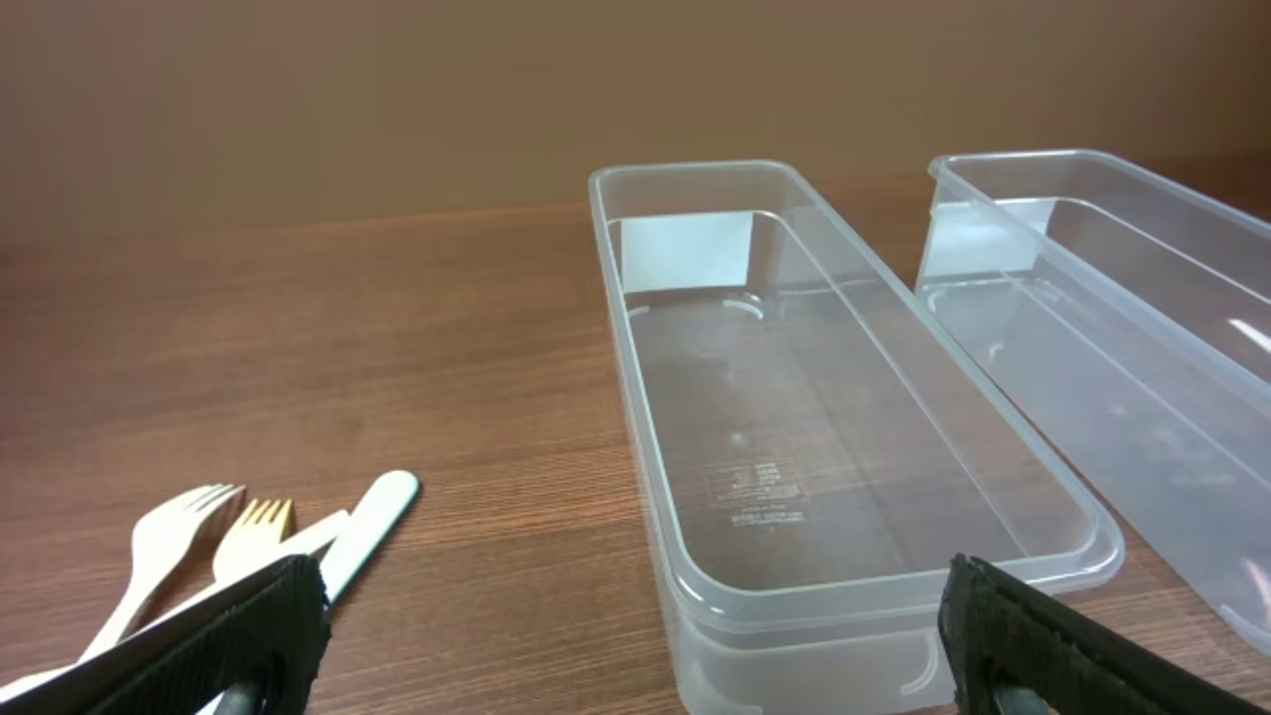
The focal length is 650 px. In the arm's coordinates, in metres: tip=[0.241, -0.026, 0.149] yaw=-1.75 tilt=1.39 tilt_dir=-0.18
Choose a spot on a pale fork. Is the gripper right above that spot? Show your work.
Pale fork: pixel (165, 533)
Where the gripper would land: below the picture
Error right in the picture ≈ -0.211 m
Error up in the picture ≈ 0.126 m
Picture right, in the arm's axes = (cos(yaw), sin(yaw)) = (cos(-1.75), sin(-1.75)) = (-0.178, -0.984)
Picture up, in the arm's axes = (-sin(yaw), cos(yaw)) = (0.984, -0.178)
Move = error right × picture right + error up × picture up = -0.211 × (-0.178, -0.984) + 0.126 × (0.984, -0.178) = (0.162, 0.185) m
Goal = tip + move = (0.241, -0.026) + (0.162, 0.185) = (0.403, 0.159) m
Distance to move = √(0.162² + 0.185²) = 0.246 m
Lined up (within 0.02 m)? 0.246 ≥ 0.02, so no
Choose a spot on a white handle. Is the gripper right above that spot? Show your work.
White handle: pixel (390, 495)
Where the gripper would land: below the picture
Error right in the picture ≈ -0.120 m
Error up in the picture ≈ 0.155 m
Picture right, in the arm's axes = (cos(yaw), sin(yaw)) = (cos(-1.75), sin(-1.75)) = (-0.178, -0.984)
Picture up, in the arm's axes = (-sin(yaw), cos(yaw)) = (0.984, -0.178)
Move = error right × picture right + error up × picture up = -0.120 × (-0.178, -0.984) + 0.155 × (0.984, -0.178) = (0.174, 0.090) m
Goal = tip + move = (0.241, -0.026) + (0.174, 0.090) = (0.415, 0.064) m
Distance to move = √(0.174² + 0.090²) = 0.196 m
Lined up (within 0.02 m)? 0.196 ≥ 0.02, so no
